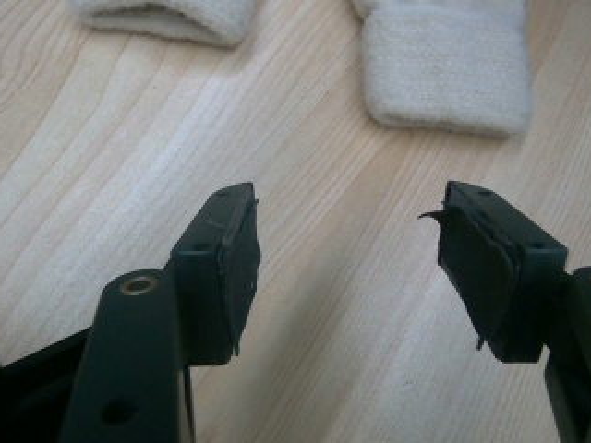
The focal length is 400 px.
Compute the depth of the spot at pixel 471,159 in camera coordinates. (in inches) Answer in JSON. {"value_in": 6.7}
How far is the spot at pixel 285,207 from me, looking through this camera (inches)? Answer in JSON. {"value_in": 6.2}
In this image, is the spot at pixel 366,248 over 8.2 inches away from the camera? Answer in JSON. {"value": false}
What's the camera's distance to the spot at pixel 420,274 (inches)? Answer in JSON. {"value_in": 6.0}
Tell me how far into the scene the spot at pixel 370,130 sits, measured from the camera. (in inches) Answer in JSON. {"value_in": 6.7}
